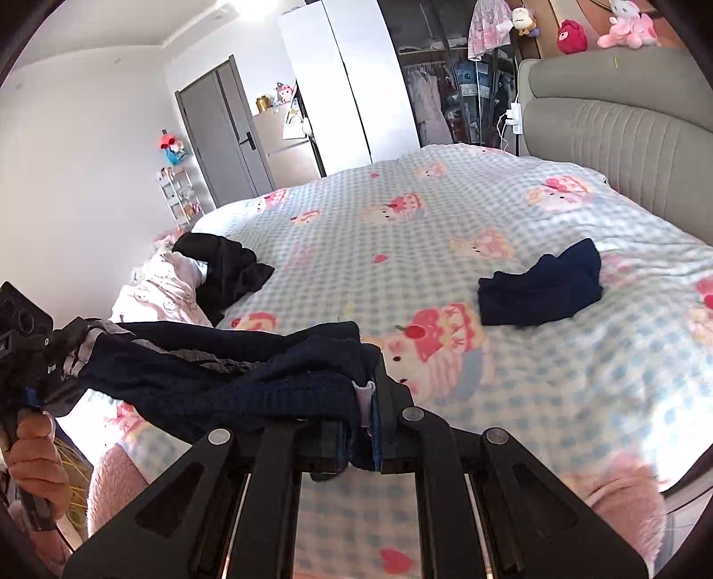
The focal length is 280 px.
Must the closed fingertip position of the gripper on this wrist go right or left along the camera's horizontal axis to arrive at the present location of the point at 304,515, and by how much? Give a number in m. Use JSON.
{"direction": "left", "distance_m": 0.054}

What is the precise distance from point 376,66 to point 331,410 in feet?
7.089

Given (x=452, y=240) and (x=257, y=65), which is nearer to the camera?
(x=452, y=240)

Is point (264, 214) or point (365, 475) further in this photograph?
point (264, 214)

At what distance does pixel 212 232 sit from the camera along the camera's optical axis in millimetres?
1212

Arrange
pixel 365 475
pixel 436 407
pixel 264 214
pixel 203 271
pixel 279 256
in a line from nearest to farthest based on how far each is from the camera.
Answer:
pixel 365 475 → pixel 436 407 → pixel 203 271 → pixel 279 256 → pixel 264 214

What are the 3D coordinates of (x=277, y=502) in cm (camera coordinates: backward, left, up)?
(-4.4, 1.7, -4.5)

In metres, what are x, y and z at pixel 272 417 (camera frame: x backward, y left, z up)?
(-0.079, 0.027, -0.041)

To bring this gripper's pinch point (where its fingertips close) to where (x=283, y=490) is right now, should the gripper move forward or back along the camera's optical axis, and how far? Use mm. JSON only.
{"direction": "back", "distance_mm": 82}

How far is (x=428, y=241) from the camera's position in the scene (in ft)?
2.034

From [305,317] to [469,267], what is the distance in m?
0.327

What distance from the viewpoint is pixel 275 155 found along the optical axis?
6.838 ft

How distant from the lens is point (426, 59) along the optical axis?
1441 mm

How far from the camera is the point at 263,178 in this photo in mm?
2631

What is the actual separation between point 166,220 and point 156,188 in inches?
14.30

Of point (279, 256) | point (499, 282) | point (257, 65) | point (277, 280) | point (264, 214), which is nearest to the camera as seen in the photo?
point (499, 282)

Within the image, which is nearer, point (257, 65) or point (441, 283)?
point (441, 283)

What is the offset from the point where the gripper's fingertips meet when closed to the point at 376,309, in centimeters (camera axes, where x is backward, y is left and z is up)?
(-34.1, -3.6, 0.4)

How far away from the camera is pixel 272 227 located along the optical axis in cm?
96.6

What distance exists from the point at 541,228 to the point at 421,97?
1717 millimetres

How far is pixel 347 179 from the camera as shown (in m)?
1.074

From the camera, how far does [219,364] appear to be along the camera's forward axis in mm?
144

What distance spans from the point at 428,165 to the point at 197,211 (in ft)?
8.159

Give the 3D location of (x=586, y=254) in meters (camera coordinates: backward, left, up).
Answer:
(-0.334, -0.390, 0.061)

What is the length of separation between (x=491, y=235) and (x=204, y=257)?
67.9 centimetres

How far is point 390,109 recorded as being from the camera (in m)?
1.669

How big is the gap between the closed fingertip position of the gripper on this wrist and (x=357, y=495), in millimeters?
195
